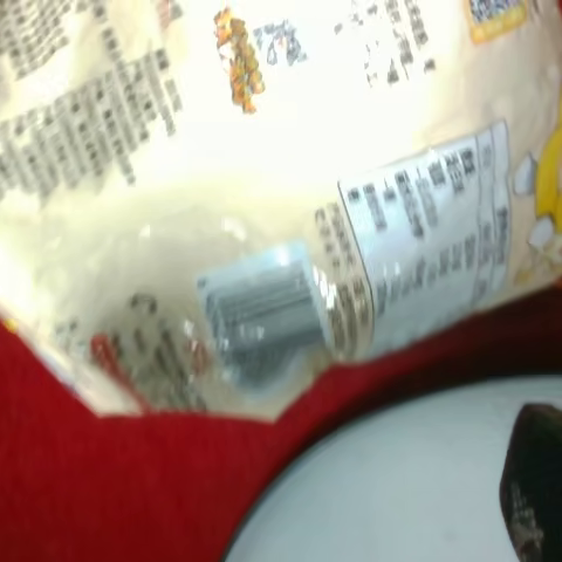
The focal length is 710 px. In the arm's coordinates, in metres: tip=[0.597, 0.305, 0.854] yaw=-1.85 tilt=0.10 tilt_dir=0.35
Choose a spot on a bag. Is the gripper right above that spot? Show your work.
Bag: at (199, 176)
Where the gripper would land: (218, 349)
Offset right in the image: about -0.005 m
Offset up in the image: about 0.039 m
Image right, in the arm's axes = (cos(yaw), sin(yaw)) = (cos(-1.85), sin(-1.85)) = (-0.276, -0.961)
Image up, in the arm's axes = (-sin(yaw), cos(yaw)) = (0.961, -0.276)
Move = offset right * image right + offset up * image up = -0.005 * (-0.276, -0.961) + 0.039 * (0.961, -0.276) = (0.039, -0.006) m
Goal = tip + move = (0.597, 0.305) + (0.039, -0.006) = (0.636, 0.299) m
Distance to move = sqrt(0.039^2 + (-0.006)^2) = 0.039 m
Lined up (within 0.02 m)? 0.039 >= 0.02, so no
